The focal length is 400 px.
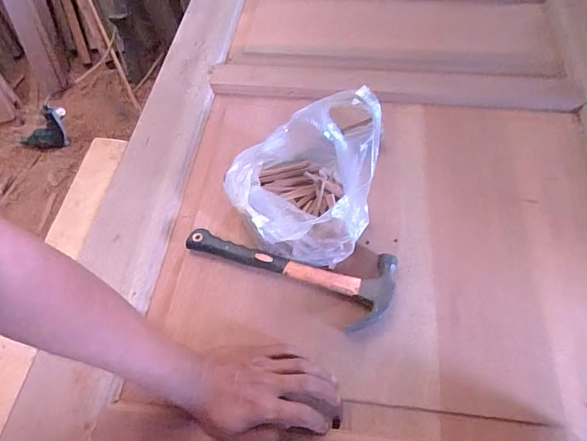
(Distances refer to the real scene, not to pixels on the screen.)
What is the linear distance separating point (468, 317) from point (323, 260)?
0.618 feet

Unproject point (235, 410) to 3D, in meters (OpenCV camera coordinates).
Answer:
(-0.058, 0.190, 0.401)

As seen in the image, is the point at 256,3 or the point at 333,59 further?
the point at 256,3

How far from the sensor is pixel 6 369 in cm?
47.6

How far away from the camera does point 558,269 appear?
51.7cm

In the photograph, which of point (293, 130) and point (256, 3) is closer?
point (293, 130)

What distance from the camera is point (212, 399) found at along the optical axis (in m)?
0.405

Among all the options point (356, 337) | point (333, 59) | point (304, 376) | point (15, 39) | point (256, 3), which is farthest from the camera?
point (15, 39)

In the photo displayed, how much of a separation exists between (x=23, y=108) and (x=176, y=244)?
2011 mm

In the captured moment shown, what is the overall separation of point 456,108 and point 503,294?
34.8cm

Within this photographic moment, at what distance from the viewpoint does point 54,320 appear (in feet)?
0.991

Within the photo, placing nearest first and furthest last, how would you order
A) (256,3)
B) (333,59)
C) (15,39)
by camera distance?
(333,59) → (256,3) → (15,39)

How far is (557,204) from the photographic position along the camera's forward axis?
1.861ft

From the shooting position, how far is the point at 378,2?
916mm

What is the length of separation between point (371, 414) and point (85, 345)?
0.295 m

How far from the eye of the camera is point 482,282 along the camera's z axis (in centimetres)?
51.3

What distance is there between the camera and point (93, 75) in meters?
2.119

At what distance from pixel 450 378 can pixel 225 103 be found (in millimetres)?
553

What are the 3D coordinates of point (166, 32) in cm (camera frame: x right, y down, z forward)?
(-66.1, -97.5, 208.4)

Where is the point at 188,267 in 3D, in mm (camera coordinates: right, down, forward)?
(-142, 63, 541)

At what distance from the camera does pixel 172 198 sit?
596mm

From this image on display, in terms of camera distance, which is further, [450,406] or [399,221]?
[399,221]
